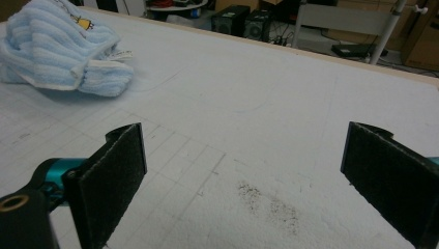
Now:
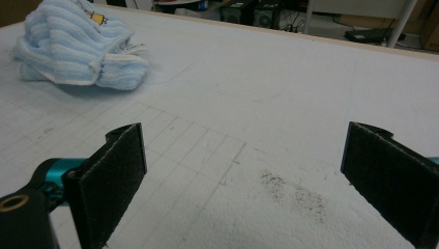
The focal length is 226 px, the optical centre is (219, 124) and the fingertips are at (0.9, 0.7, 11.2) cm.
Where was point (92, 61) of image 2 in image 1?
[75, 66]
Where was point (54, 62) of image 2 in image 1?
[35, 66]
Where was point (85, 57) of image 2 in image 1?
[68, 62]
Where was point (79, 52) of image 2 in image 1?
[62, 57]
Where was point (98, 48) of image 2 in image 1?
[83, 53]
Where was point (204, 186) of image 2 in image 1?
[181, 196]
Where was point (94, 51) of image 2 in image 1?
[78, 56]
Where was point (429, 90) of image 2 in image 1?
[401, 107]
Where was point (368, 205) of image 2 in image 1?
[340, 217]
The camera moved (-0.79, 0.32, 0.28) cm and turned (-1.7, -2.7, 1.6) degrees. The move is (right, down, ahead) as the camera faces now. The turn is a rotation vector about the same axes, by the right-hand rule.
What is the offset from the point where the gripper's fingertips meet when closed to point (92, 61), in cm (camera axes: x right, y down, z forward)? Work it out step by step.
Match in image 1: (75, 66)
Lens distortion: small
With the camera's turn undone = (75, 66) rotated by (1.7, 2.7, -1.6) degrees = (87, 64)
Parallax in x = 87 - 92 = -5 px, too small to triangulate
Depth ~ 24.7 cm
Right of the camera = (x - centre x) * depth / focal length = (92 - 219) * 24.7 / 226 = -13.9 cm
Down from the camera = (y - centre y) * depth / focal length = (61 - 124) * 24.7 / 226 = -6.9 cm
From the fingertips = (right, down, depth) - fingertips = (-13.9, -6.9, 24.7) - (0.9, 0.7, 11.2) = (-14.8, -7.6, 13.5) cm
If I closed now, would that point be between the fingertips? no
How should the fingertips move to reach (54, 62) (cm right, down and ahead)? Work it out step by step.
Match in image 1: (35, 66)
Lens distortion: small
With the camera's turn undone = (35, 66) rotated by (1.7, 2.7, -1.6) degrees = (49, 66)
Parallax in x = 49 - 54 = -5 px, too small to triangulate
Depth ~ 24.8 cm
Right of the camera ~ -18.3 cm
Down from the camera ~ -6.8 cm
From the fingertips = (right, down, depth) - fingertips = (-18.3, -6.8, 24.8) - (0.9, 0.7, 11.2) = (-19.2, -7.5, 13.6) cm
If I closed now, would that point be between the fingertips? no
